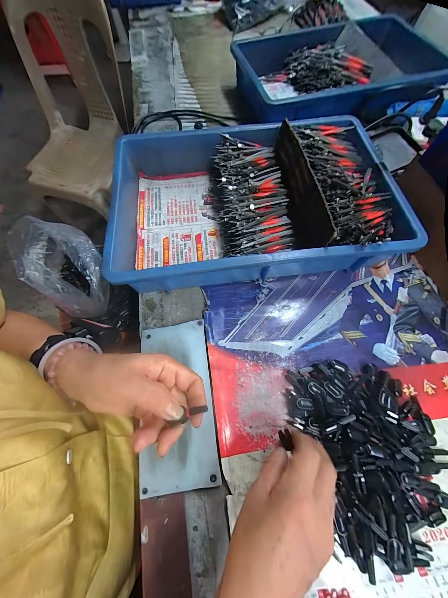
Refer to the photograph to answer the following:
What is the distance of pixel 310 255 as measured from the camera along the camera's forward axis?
0.28 m

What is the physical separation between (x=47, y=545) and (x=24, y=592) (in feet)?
0.07

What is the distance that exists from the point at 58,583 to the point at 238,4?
4.249 feet

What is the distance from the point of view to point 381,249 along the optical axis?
0.931ft

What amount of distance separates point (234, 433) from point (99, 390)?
0.17m

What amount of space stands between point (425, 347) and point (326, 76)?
0.59 meters

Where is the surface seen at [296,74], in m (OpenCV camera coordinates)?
(0.182, -0.561, 0.536)

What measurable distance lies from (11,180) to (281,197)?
191.6 centimetres

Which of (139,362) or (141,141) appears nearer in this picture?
(139,362)

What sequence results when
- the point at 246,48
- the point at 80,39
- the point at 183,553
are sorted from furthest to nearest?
1. the point at 80,39
2. the point at 246,48
3. the point at 183,553

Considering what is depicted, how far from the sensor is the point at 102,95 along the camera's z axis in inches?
33.41

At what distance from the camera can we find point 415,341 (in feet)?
1.03

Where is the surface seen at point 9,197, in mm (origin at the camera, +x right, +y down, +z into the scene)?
(-1441, -681, 1437)

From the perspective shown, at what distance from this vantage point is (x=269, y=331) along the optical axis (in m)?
0.32

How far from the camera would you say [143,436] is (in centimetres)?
18.9

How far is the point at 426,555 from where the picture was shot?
22.2 centimetres

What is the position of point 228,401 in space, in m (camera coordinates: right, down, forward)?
(0.006, 0.137, 0.285)

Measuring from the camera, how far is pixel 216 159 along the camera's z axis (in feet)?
1.26

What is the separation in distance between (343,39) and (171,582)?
3.476 ft

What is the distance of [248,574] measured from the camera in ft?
0.52

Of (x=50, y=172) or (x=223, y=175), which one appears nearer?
(x=223, y=175)

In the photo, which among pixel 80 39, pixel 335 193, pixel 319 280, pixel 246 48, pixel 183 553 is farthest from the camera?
pixel 80 39

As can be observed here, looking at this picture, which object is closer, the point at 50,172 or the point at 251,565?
the point at 251,565
